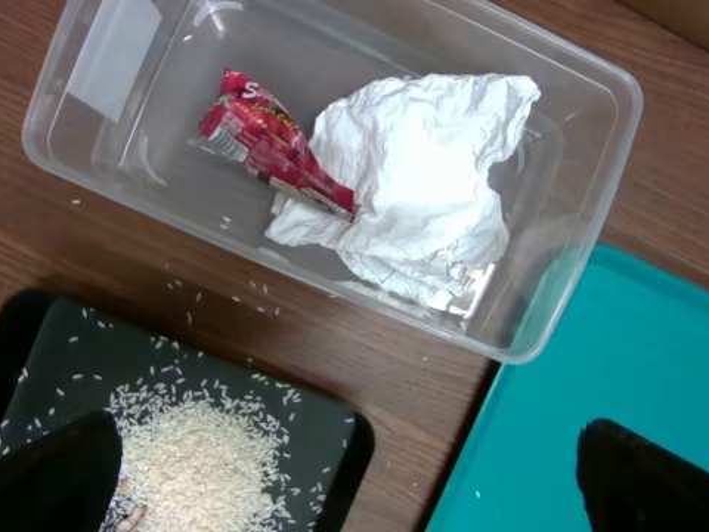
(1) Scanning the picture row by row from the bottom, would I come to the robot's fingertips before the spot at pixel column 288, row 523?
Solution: No.
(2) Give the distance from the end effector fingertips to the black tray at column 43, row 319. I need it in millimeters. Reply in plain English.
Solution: From the fingertips, the distance to the black tray at column 43, row 319 comes to 346 millimeters.
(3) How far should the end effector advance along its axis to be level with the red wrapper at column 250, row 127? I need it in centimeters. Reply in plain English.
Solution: Looking down the gripper's axis, the fingertips are behind the red wrapper at column 250, row 127 by 28.3 centimeters.
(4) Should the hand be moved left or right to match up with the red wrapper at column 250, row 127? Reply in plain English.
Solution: Aligning the TCP with the red wrapper at column 250, row 127 requires a shift to the left.
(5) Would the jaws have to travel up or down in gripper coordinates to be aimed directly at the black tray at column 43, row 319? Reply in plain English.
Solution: In the tool frame, pointing straight at the black tray at column 43, row 319 requires the gripper to move down.
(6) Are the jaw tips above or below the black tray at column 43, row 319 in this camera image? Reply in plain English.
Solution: The jaw tips appear below the black tray at column 43, row 319 in the camera image.
